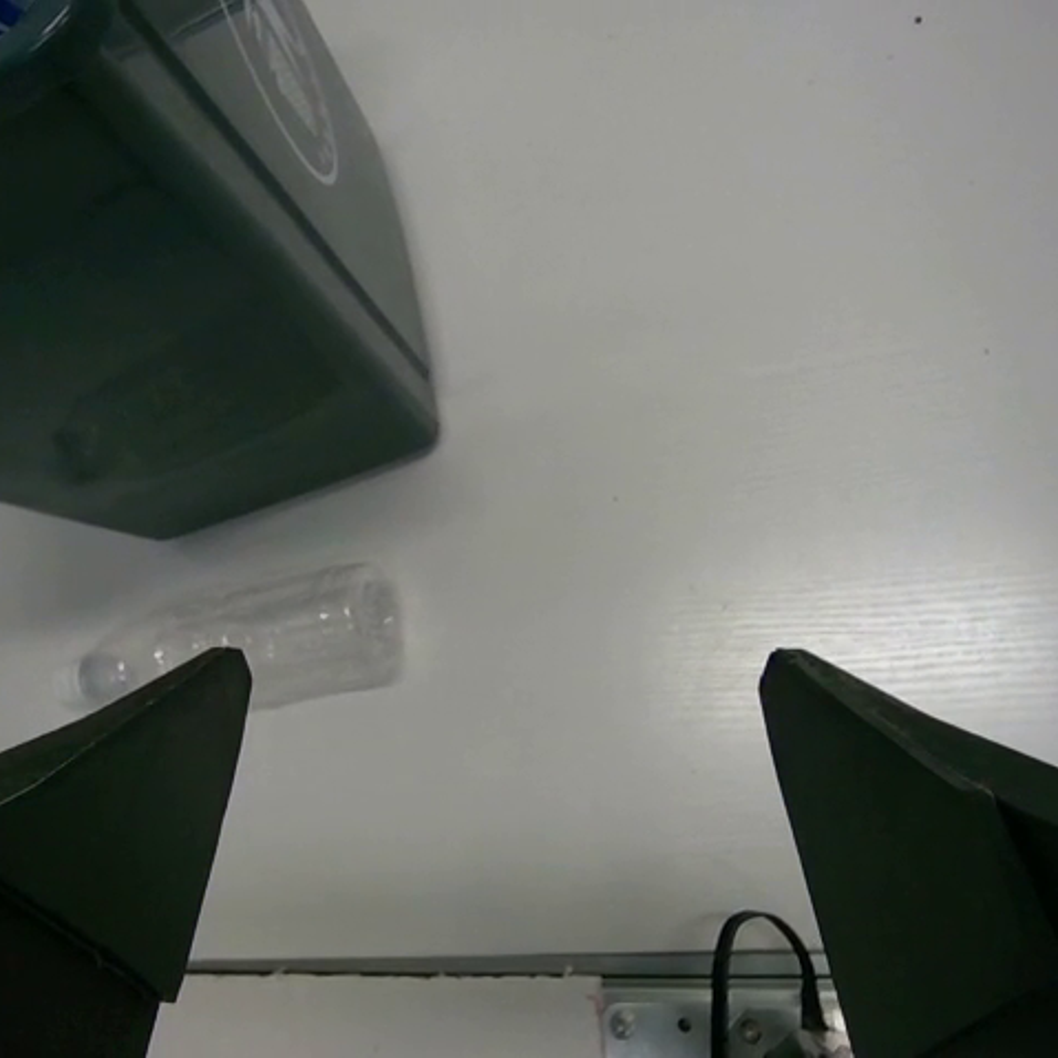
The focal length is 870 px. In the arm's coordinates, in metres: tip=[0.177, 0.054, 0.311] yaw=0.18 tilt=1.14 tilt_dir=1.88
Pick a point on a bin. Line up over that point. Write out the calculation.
Bin: at (107, 274)
Going straight down, the gripper lands at: (684, 739)
Offset right in the picture ≈ -0.156 m
Offset up in the picture ≈ 0.143 m
Picture right, in the arm's axes = (cos(yaw), sin(yaw)) = (cos(0.18), sin(0.18)) = (0.984, 0.179)
Picture up, in the arm's axes = (-sin(yaw), cos(yaw)) = (-0.179, 0.984)
Move = offset right * picture right + offset up * picture up = -0.156 * (0.984, 0.179) + 0.143 * (-0.179, 0.984) = (-0.179, 0.113) m
New position = tip + move = (0.177, 0.054) + (-0.179, 0.113) = (-0.002, 0.167) m
Length of the move = sqrt((-0.179)^2 + 0.113^2) = 0.212 m
Lined up already (within 0.02 m)? 0.212 >= 0.02, so no
